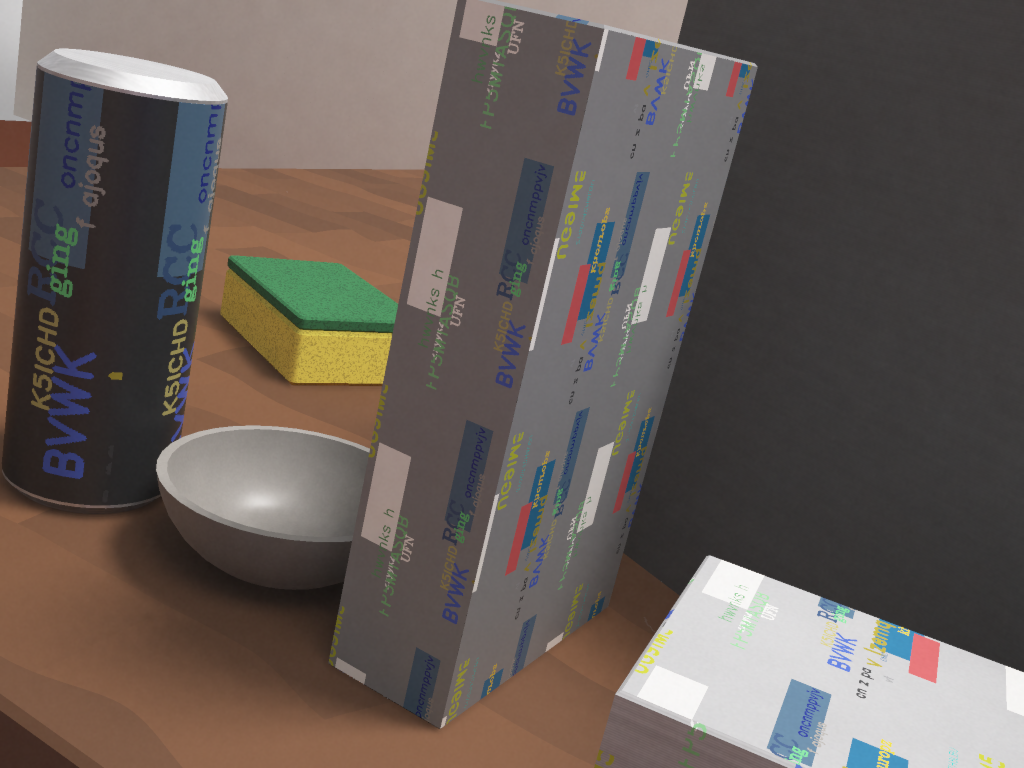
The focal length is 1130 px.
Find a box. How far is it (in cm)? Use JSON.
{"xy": [530, 345], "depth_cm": 25.3}
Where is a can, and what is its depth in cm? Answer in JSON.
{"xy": [108, 276], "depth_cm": 32.2}
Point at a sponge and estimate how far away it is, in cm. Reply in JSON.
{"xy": [310, 319], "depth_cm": 48.7}
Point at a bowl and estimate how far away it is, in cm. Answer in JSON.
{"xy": [267, 498], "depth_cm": 36.9}
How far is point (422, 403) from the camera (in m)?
0.271
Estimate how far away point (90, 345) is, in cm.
32.8
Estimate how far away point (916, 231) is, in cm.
31.1
